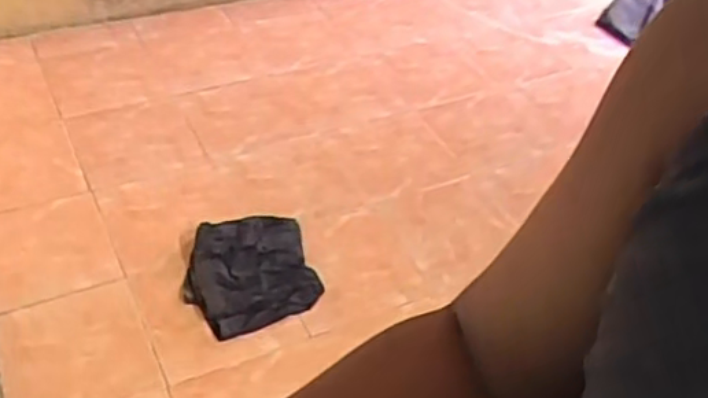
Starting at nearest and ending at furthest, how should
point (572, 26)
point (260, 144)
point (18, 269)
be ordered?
point (18, 269) < point (260, 144) < point (572, 26)

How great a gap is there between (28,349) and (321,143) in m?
0.875

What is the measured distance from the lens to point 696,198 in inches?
9.02

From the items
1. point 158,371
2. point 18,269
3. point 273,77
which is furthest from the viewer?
point 273,77

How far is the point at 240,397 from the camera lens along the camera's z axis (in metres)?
1.570

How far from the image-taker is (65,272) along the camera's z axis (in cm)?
178.4

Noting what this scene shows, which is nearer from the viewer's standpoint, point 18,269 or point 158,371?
point 158,371

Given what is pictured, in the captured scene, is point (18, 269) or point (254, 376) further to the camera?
point (18, 269)

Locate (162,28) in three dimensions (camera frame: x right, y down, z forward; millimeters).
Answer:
(-598, -533, 2517)

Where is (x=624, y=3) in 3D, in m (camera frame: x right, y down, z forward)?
(0.875, -0.632, 2.625)

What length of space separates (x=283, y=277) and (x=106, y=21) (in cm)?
128.0

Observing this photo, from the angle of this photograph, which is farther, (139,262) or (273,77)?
(273,77)

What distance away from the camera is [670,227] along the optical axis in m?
0.237

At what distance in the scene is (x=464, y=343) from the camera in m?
0.377

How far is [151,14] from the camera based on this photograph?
2.537 metres

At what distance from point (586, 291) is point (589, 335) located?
0.067ft

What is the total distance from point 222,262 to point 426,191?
0.550 metres

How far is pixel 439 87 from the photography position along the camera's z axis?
7.540ft

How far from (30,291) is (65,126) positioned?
62.2cm

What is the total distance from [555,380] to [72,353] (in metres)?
1.376

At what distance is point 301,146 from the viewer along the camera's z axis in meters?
2.054

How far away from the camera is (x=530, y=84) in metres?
2.348

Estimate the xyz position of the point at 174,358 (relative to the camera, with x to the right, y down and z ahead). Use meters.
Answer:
(-0.350, 0.312, 1.594)
